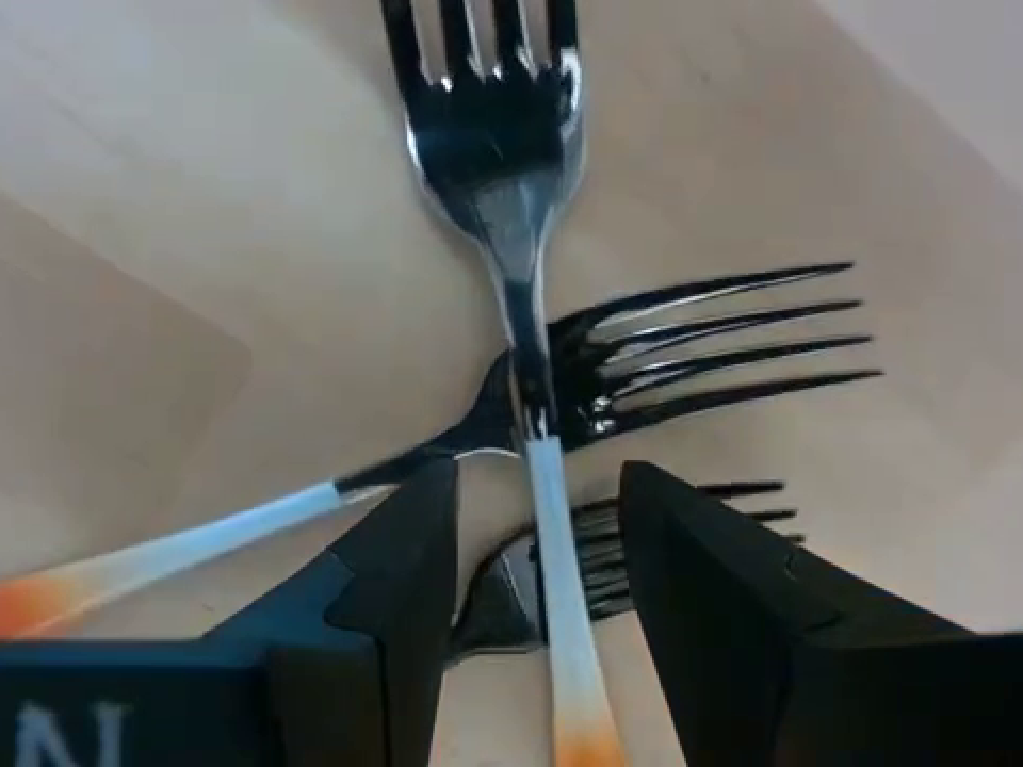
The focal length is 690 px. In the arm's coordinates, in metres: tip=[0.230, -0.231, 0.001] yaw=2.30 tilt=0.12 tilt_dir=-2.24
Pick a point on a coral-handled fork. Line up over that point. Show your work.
Coral-handled fork: at (538, 405)
Spot straight below the gripper: (557, 491)
Gap right in the picture ~ -0.004 m
Gap up in the picture ~ 0.014 m
Picture right, in the arm's axes = (cos(yaw), sin(yaw)) = (cos(2.30), sin(2.30)) = (-0.666, 0.746)
Picture up, in the arm's axes = (-sin(yaw), cos(yaw)) = (-0.746, -0.666)
Move = gap right * picture right + gap up * picture up = -0.004 * (-0.666, 0.746) + 0.014 * (-0.746, -0.666) = (-0.008, -0.012) m
New position = tip + move = (0.230, -0.231) + (-0.008, -0.012) = (0.222, -0.243) m
Length of the move = sqrt((-0.008)**2 + (-0.012)**2) = 0.014 m
Lined up before the move (within 0.02 m)? 0.014 < 0.02, so yes
